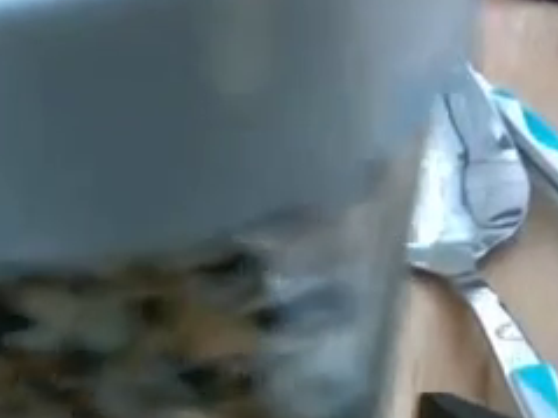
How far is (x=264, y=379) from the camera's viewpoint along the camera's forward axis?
0.05 m

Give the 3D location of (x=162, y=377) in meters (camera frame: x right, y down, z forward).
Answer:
(-0.008, 0.011, 0.049)

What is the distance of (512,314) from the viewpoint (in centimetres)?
14.8

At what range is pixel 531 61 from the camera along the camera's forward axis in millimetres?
206

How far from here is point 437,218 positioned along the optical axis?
5.96 inches

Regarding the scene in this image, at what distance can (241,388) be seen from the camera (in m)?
0.05

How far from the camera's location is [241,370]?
4.8 cm

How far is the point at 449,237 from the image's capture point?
5.96 inches

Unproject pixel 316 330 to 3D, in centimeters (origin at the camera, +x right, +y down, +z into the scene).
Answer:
(0.2, 0.8, 4.9)

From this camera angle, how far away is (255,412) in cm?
4.9

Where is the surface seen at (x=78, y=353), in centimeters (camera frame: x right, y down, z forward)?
(-1.3, 1.0, 4.8)

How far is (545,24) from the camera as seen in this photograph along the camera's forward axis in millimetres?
218
